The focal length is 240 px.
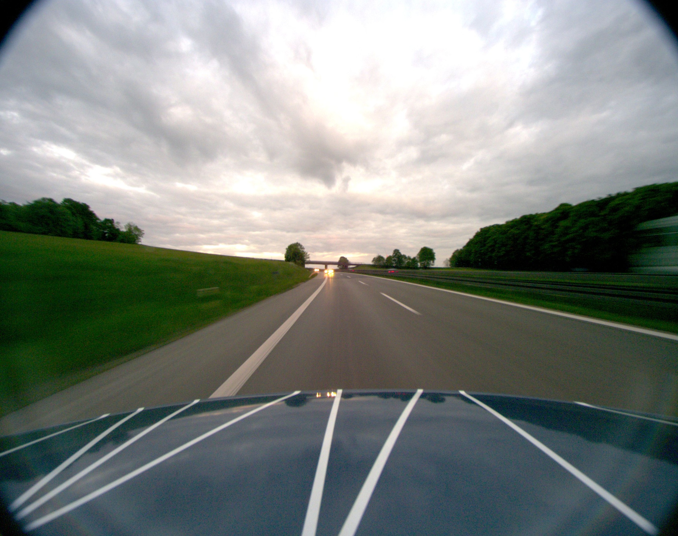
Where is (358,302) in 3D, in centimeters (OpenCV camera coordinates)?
(85, 152, 1119)

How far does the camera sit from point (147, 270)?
10.5 m

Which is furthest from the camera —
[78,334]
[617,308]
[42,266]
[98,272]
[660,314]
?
[98,272]

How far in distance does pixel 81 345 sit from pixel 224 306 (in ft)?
18.0

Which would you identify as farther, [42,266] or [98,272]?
[98,272]

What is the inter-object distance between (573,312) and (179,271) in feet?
53.1

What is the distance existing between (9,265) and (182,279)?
16.2 feet

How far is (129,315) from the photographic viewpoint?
19.6 feet

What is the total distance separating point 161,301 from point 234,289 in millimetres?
5355

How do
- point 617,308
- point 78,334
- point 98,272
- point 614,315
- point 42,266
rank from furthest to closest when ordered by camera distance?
point 98,272, point 42,266, point 614,315, point 617,308, point 78,334

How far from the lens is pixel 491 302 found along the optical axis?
10.1 meters

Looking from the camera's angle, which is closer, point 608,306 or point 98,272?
point 608,306

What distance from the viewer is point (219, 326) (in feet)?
24.0

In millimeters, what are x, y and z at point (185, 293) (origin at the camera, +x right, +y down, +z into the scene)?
(-6256, 922, 9632)

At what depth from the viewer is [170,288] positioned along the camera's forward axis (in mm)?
9605

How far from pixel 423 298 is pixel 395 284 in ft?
30.6

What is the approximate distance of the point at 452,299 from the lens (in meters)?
11.4

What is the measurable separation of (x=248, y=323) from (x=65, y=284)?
5.32 metres

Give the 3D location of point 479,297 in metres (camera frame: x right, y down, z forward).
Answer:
(6.69, 1.29, 11.46)

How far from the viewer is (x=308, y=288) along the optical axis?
66.7 ft

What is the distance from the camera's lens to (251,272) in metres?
21.0

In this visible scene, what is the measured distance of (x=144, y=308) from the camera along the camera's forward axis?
7.11 metres
